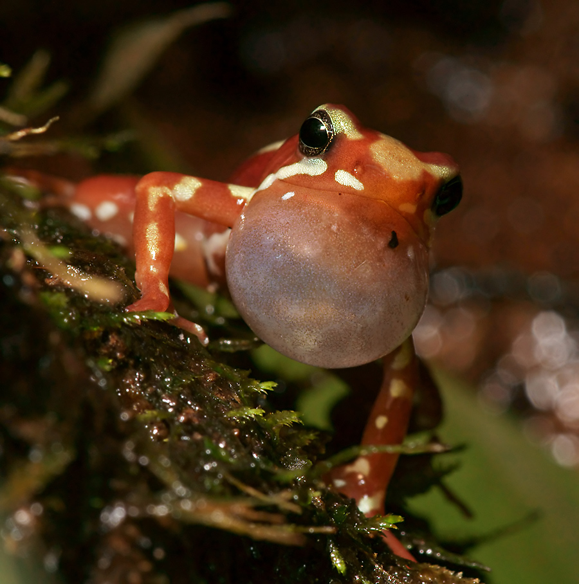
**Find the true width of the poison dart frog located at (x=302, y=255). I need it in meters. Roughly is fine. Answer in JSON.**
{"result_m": 0.01}

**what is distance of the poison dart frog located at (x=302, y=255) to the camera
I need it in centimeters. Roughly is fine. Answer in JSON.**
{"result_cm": 3}

